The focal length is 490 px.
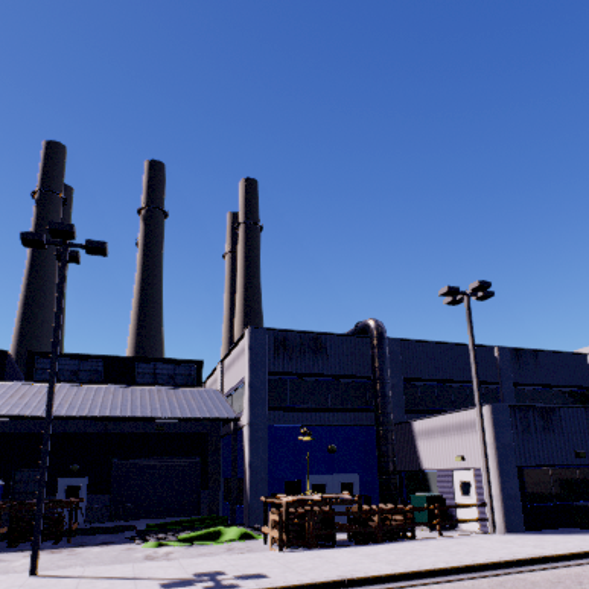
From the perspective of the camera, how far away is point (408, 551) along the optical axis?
14.1m

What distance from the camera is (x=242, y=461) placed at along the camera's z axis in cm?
2483

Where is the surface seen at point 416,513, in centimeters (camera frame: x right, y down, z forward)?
(559, 1017, 2090)

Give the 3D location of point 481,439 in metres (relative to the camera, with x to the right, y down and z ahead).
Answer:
(7.47, 5.89, 18.45)

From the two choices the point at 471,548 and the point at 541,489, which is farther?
the point at 541,489

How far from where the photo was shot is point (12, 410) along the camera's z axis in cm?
2254

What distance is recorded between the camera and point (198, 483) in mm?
28911

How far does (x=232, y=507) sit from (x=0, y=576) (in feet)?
39.2

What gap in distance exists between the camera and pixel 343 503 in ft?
54.1

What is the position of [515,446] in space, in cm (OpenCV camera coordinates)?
(901, 633, 1878)

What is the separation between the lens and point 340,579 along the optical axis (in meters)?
10.6

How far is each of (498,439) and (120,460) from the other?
834 inches

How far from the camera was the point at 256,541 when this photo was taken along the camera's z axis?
18970mm

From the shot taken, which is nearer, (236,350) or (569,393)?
(236,350)

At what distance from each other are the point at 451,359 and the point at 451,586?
1950 cm

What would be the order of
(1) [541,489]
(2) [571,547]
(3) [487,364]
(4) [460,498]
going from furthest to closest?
1. (3) [487,364]
2. (4) [460,498]
3. (1) [541,489]
4. (2) [571,547]

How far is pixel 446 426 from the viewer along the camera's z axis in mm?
21602

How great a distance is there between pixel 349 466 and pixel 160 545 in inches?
410

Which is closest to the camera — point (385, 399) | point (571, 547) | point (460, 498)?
point (571, 547)

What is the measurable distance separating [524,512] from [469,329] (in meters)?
7.60

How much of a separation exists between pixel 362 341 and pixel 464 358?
699cm

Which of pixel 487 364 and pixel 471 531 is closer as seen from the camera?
pixel 471 531

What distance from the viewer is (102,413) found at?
76.8 ft
